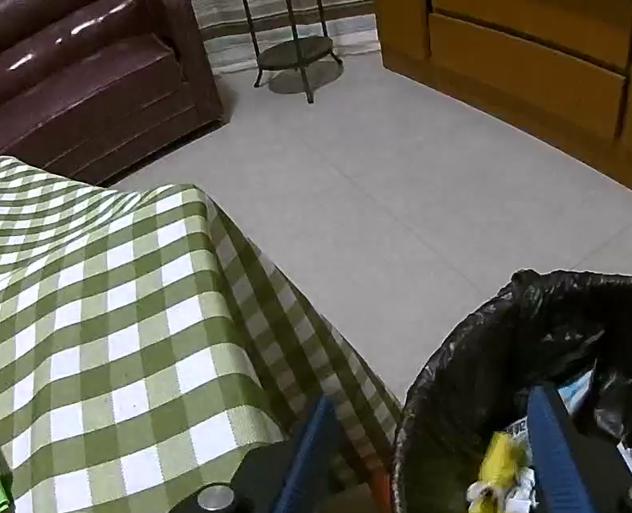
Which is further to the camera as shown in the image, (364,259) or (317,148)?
(317,148)

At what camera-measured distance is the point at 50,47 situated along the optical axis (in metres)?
1.563

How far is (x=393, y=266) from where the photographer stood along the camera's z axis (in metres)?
1.007

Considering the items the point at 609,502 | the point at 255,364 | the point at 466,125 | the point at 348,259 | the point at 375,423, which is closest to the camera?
the point at 609,502

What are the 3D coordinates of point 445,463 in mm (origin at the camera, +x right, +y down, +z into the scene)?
(65, 111, 239)

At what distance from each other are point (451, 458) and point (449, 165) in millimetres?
1060

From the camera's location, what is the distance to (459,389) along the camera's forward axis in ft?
0.823

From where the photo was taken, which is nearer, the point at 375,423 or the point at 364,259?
the point at 375,423

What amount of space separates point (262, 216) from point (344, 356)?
0.911 metres

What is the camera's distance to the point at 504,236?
38.92 inches

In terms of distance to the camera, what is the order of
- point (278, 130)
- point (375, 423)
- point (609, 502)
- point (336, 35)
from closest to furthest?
1. point (609, 502)
2. point (375, 423)
3. point (278, 130)
4. point (336, 35)

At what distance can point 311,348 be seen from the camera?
1.110ft

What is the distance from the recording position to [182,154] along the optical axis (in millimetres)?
1599

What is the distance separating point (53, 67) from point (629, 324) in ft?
6.416

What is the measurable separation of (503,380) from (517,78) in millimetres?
1096

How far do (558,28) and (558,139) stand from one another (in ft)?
1.020

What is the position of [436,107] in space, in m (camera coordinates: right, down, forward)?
(0.357, -0.465, 1.440)

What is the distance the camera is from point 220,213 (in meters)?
0.270

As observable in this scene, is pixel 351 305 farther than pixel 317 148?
No

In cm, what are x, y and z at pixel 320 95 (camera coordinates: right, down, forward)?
(-0.2, -55.9, 166.5)

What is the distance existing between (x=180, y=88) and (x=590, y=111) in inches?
48.39

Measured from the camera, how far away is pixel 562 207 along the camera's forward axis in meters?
1.003

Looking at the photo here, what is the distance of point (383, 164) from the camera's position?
1282 mm
